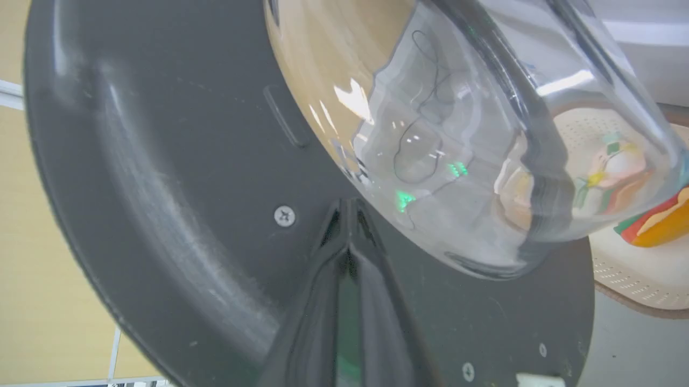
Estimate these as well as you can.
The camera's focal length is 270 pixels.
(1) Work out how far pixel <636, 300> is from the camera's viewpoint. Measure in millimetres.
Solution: 411mm
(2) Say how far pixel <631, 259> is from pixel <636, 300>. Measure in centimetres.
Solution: 7.6cm
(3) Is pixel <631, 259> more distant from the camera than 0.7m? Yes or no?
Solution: No
